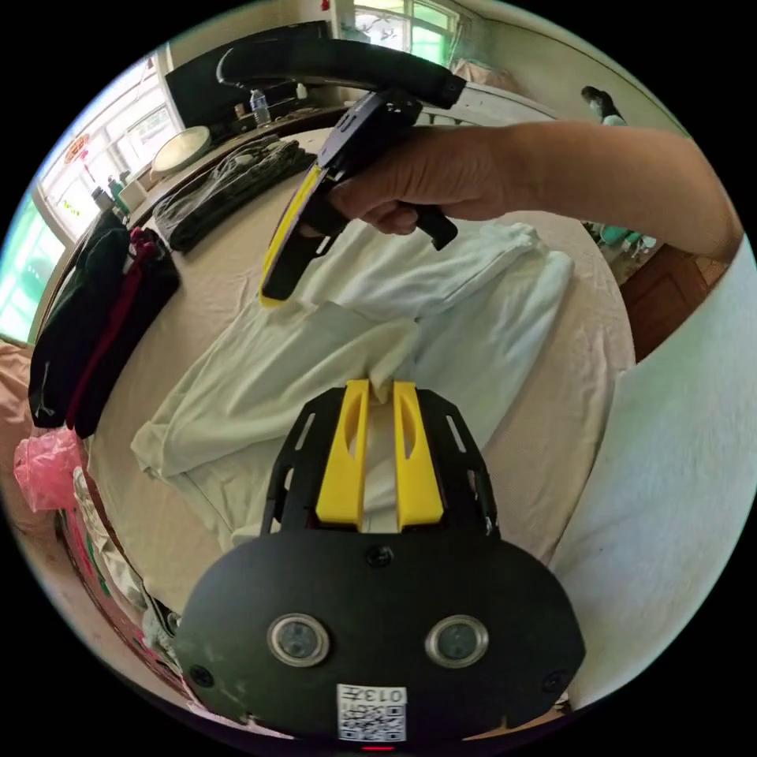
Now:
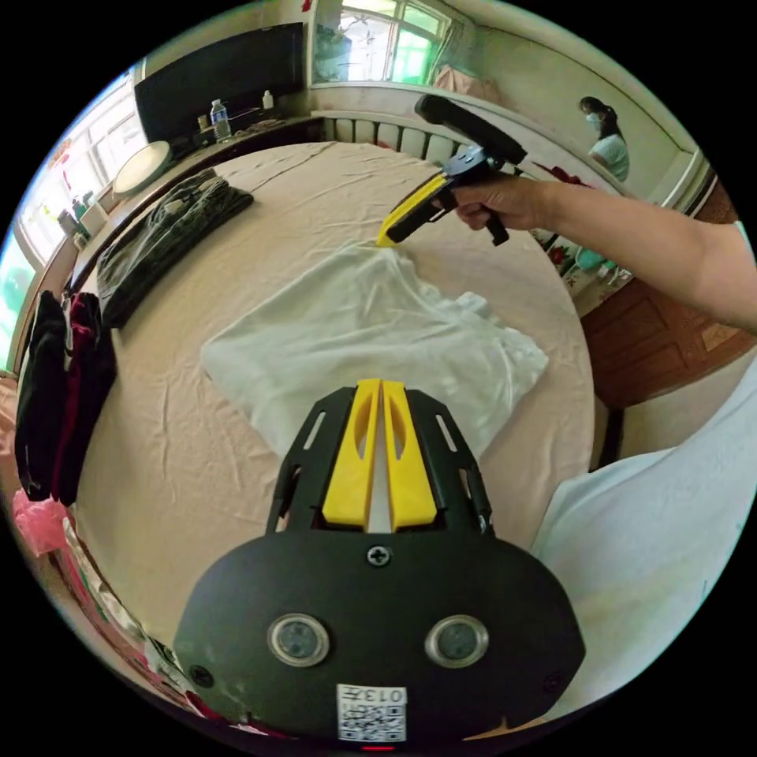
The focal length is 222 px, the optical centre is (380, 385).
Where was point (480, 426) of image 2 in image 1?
[546, 310]
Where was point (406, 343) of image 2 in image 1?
[477, 247]
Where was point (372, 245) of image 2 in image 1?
hidden
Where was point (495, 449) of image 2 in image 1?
[560, 335]
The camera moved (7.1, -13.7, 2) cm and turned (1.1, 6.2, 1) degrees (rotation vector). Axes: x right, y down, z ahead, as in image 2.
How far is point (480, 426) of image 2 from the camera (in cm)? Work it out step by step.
Match in image 1: (546, 310)
Lens distortion: too large to triangulate
Estimated depth ~ 22.5 cm
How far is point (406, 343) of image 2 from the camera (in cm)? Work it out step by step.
Match in image 1: (477, 247)
Lens distortion: too large to triangulate
Estimated depth ~ 24.6 cm
